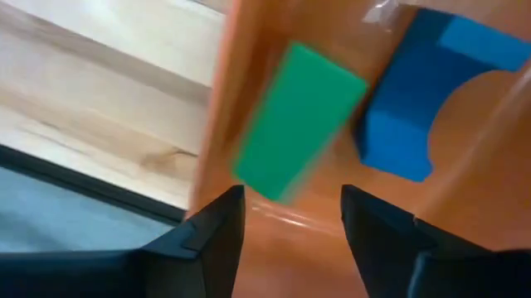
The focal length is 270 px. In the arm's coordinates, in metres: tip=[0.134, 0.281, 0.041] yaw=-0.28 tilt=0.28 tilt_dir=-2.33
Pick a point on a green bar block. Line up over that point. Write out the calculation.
Green bar block: at (298, 123)
Spot straight below the gripper: (298, 172)
Gap right in the picture ~ -0.002 m
Gap up in the picture ~ 0.024 m
Picture right, in the arm's axes = (cos(yaw), sin(yaw)) = (cos(-0.28), sin(-0.28)) = (0.961, -0.276)
Picture up, in the arm's axes = (-sin(yaw), cos(yaw)) = (0.276, 0.961)
Move = gap right * picture right + gap up * picture up = -0.002 * (0.961, -0.276) + 0.024 * (0.276, 0.961) = (0.005, 0.024) m
Target = tip + move = (0.134, 0.281) + (0.005, 0.024) = (0.139, 0.305) m
Length of the move = sqrt(0.005**2 + 0.024**2) = 0.025 m
Already lined up (within 0.02 m)? 0.025 >= 0.02, so no
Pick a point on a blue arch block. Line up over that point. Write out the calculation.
Blue arch block: at (423, 99)
Spot straight below the gripper: (298, 172)
Gap right in the picture ~ 0.048 m
Gap up in the picture ~ 0.031 m
Picture right, in the arm's axes = (cos(yaw), sin(yaw)) = (cos(-0.28), sin(-0.28)) = (0.961, -0.276)
Picture up, in the arm's axes = (-sin(yaw), cos(yaw)) = (0.276, 0.961)
Move = gap right * picture right + gap up * picture up = 0.048 * (0.961, -0.276) + 0.031 * (0.276, 0.961) = (0.055, 0.017) m
Target = tip + move = (0.134, 0.281) + (0.055, 0.017) = (0.189, 0.298) m
Length of the move = sqrt(0.055**2 + 0.017**2) = 0.058 m
Already lined up (within 0.02 m)? 0.058 >= 0.02, so no
